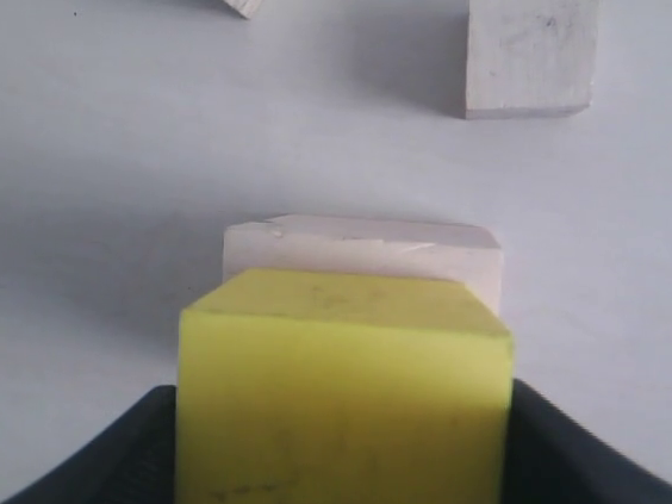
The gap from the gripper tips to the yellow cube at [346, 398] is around 2 cm.
